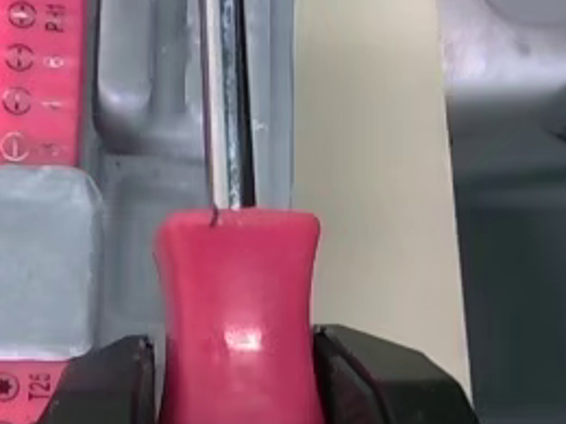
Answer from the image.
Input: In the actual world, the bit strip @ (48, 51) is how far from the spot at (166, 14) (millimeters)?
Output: roughly 23 mm
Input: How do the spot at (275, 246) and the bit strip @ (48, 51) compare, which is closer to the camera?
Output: The spot at (275, 246) is closest.
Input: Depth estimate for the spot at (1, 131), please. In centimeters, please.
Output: The depth is 13.5 cm.
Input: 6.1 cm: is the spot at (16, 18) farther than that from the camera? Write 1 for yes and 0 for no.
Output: 1
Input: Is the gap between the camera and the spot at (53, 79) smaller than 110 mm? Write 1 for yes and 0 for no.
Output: 0
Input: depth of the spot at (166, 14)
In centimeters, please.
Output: 15.3 cm from the camera.
